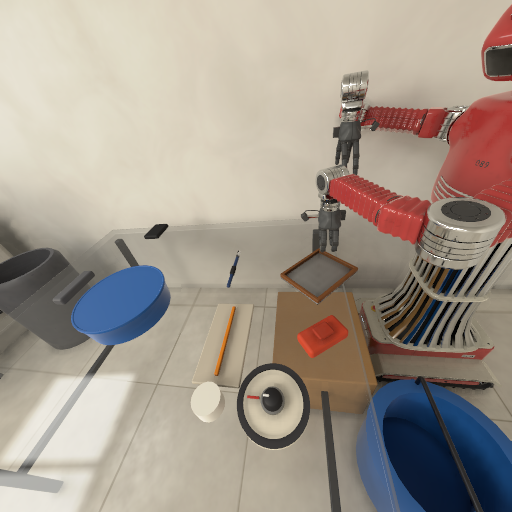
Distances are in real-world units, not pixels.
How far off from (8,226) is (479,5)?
307.9 cm

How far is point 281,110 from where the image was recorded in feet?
3.314

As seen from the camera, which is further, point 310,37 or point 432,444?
point 432,444

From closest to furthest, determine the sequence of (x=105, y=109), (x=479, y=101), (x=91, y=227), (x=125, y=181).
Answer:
(x=479, y=101) → (x=105, y=109) → (x=125, y=181) → (x=91, y=227)

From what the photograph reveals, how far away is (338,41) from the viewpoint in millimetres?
843

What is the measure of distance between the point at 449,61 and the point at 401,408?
143.4 centimetres

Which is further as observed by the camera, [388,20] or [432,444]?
[432,444]

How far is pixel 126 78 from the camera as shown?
1.015 metres

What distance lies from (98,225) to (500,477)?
93.50 inches

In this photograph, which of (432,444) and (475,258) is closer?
(475,258)

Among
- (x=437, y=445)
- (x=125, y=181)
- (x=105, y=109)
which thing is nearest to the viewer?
(x=437, y=445)

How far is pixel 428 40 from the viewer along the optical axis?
0.809m

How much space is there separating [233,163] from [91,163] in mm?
898

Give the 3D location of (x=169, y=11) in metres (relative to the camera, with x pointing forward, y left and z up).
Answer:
(0.855, 0.348, 0.984)

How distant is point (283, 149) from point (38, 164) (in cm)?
156.3

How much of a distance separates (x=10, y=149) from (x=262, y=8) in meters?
1.665

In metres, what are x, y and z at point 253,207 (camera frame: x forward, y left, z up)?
(1.348, 0.016, 0.308)

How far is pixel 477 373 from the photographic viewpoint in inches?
39.42

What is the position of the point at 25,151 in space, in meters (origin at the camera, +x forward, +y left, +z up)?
(1.322, 1.434, 0.650)

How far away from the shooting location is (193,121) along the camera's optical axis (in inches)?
42.93

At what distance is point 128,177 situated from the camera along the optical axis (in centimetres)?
133.7

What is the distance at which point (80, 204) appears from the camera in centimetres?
152.0

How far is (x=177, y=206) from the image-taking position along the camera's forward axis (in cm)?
142.0
